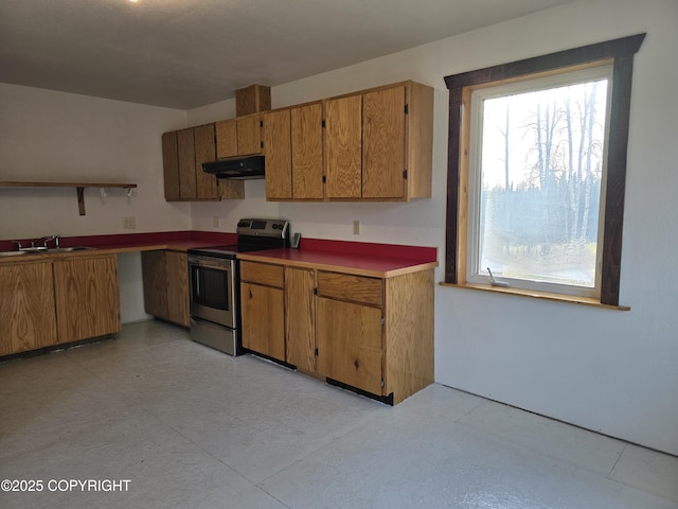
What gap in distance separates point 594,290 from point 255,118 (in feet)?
9.48

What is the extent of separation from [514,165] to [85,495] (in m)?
2.89

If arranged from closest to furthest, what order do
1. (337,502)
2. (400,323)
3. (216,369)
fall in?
(337,502) → (400,323) → (216,369)

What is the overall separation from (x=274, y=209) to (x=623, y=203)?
2868 millimetres

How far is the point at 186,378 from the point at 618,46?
341cm

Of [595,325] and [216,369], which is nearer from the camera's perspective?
[595,325]

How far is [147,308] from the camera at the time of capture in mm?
4934

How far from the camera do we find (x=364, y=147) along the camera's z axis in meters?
3.01

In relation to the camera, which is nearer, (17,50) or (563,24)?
(563,24)

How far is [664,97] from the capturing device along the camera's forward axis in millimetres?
2160

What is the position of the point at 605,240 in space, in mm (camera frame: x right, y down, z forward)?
(1431, -77, 2377)

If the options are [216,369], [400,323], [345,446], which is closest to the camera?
[345,446]

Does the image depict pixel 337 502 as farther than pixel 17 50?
No

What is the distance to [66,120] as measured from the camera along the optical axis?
4285mm

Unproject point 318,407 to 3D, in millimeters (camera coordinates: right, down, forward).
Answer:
(-132, 980, 2834)

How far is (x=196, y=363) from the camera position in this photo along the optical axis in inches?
143

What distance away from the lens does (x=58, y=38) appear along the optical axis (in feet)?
9.33

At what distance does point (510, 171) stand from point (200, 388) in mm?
2547

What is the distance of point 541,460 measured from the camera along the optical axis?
224 centimetres

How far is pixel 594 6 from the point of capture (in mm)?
2324

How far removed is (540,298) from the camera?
8.58 ft

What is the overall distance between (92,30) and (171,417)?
2417 millimetres

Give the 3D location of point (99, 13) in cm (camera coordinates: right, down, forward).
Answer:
(-134, -134, 247)
